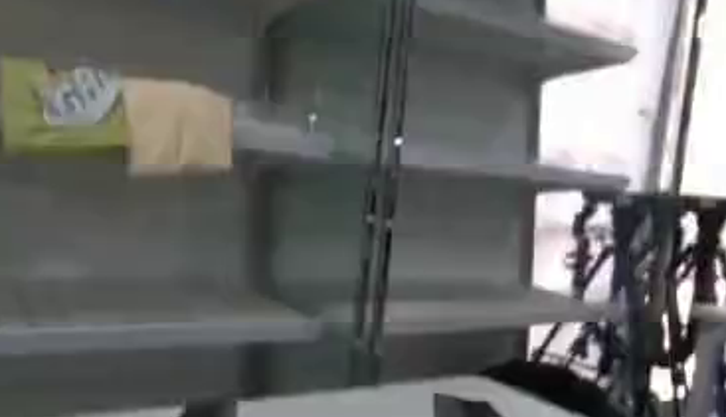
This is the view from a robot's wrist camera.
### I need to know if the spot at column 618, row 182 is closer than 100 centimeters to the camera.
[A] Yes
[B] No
[B]

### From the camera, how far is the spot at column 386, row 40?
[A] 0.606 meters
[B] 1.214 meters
[B]

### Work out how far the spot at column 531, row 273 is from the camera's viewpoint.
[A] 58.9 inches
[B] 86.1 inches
[B]

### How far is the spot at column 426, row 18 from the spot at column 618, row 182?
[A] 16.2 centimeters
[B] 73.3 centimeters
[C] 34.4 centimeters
[B]

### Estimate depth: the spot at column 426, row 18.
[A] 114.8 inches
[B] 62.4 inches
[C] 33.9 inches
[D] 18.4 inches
[B]

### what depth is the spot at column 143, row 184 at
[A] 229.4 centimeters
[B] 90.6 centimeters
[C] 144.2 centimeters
[C]

